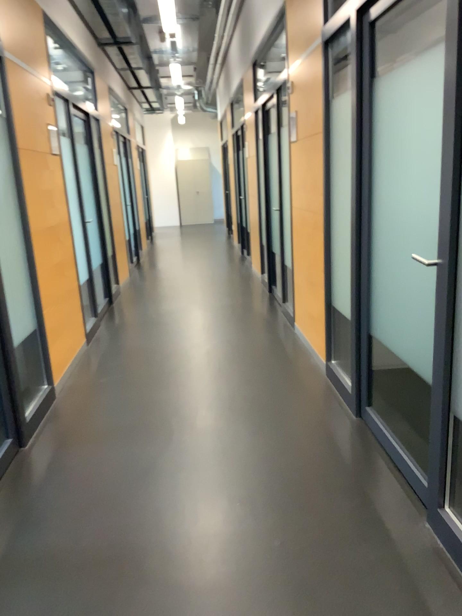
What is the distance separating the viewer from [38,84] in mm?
3557

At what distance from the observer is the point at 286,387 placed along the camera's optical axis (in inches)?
132

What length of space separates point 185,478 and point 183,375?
131cm

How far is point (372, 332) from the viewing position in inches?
105

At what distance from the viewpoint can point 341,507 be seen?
2125 mm

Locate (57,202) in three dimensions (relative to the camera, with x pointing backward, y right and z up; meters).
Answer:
(-3.78, -1.27, 0.76)

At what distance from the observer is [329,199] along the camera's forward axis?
119 inches

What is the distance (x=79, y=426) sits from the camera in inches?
117

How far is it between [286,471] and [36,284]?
1.85 meters

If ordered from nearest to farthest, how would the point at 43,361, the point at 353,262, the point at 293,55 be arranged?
1. the point at 353,262
2. the point at 43,361
3. the point at 293,55

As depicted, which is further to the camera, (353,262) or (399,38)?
(399,38)

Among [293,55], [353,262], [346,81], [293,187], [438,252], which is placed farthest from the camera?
[293,187]

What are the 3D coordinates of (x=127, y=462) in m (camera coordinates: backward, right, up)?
(-2.56, -0.52, -0.77)

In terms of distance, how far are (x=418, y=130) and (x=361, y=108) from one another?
61cm

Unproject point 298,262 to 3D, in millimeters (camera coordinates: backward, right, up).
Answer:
(-3871, 497, 328)

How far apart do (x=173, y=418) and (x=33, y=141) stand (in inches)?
81.3

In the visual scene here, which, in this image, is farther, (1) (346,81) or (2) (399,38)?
(2) (399,38)

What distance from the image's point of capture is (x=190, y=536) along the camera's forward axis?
2.01 metres

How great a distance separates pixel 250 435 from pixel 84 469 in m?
0.86

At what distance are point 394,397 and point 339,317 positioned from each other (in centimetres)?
58

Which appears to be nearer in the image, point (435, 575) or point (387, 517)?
point (435, 575)

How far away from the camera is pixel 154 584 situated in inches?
70.1

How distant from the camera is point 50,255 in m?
3.53
